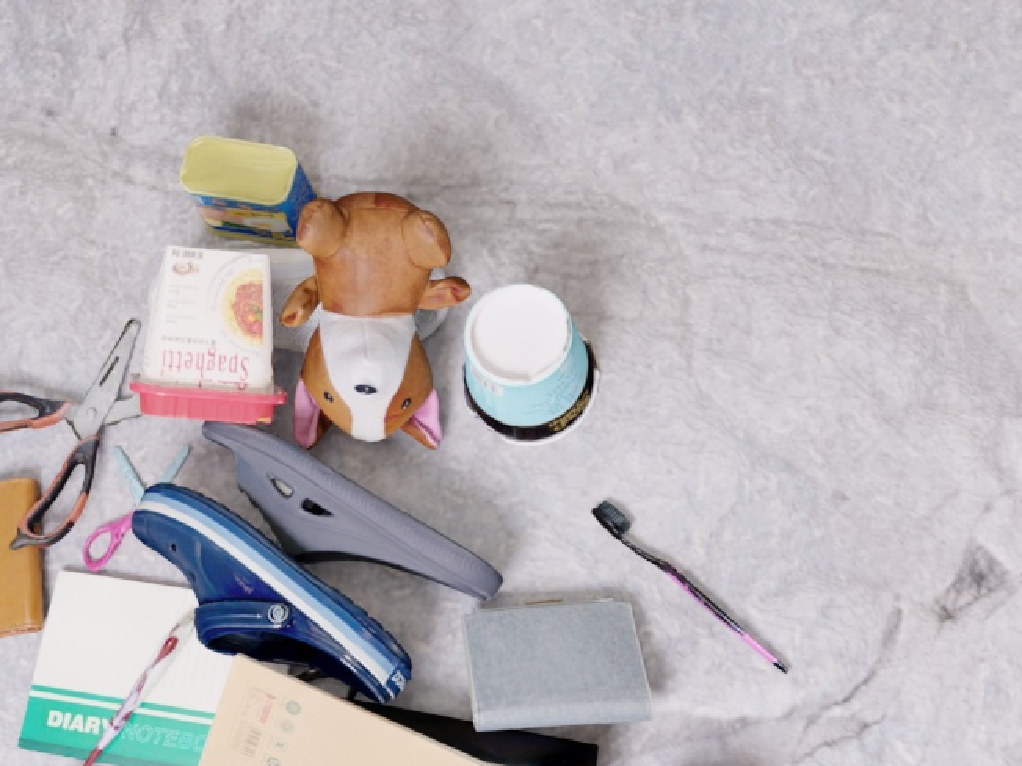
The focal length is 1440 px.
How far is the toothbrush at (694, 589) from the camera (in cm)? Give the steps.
Opposite edges: (599, 503), (783, 673)
Actual size across the line of sight ≈ 18.9 cm
Apparent size = √((783 − 599)² + (673 − 503)²) = 251 px
Depth = focal length × actual size ÷ apparent size = 1440 × 18.9 ÷ 251 = 108.4 cm
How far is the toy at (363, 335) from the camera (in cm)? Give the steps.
Opposite edges: (374, 192), (374, 442)
Actual size across the line of sight ≈ 18.9 cm
Apparent size = 442 − 192 = 250 px
Depth = focal length × actual size ÷ apparent size = 1440 × 18.9 ÷ 250 = 108.9 cm
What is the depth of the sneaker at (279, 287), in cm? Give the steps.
Opposite edges: (154, 289), (449, 311)
Actual size across the line of sight ≈ 24.1 cm
Apparent size = √((449 − 154)² + (311 − 289)²) = 296 px
Depth = focal length × actual size ÷ apparent size = 1440 × 24.1 ÷ 296 = 117.2 cm
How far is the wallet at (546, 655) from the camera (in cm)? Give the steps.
Opposite edges: (468, 666), (645, 666)
Actual size across the line of sight ≈ 13.2 cm
Apparent size = 645 − 468 = 177 px
Depth = focal length × actual size ÷ apparent size = 1440 × 13.2 ÷ 177 = 107.4 cm
